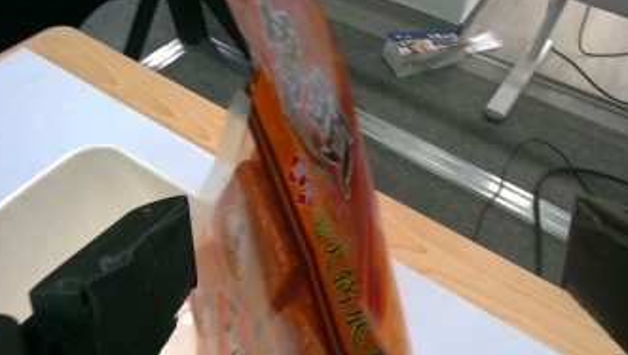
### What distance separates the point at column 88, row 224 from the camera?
0.297m

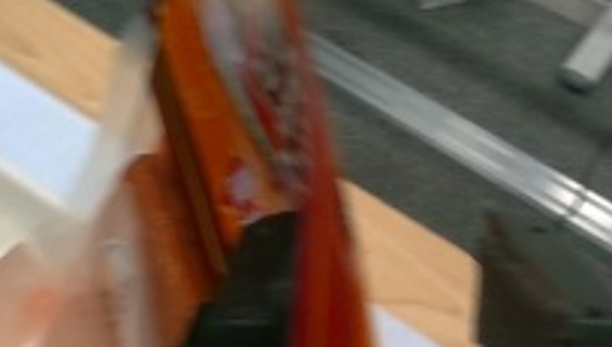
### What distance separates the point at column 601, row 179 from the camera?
1.169m

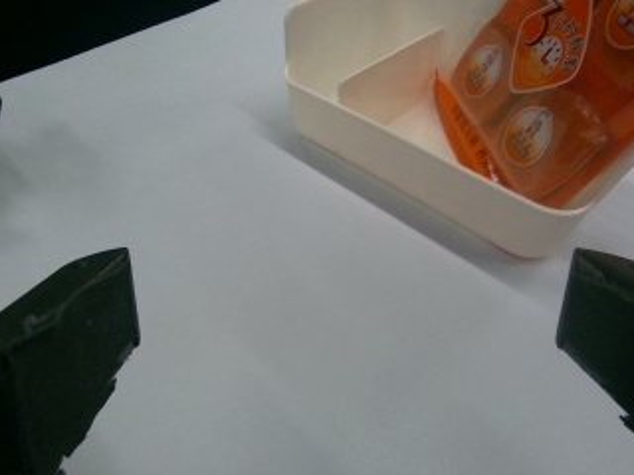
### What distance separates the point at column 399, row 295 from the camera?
0.254m

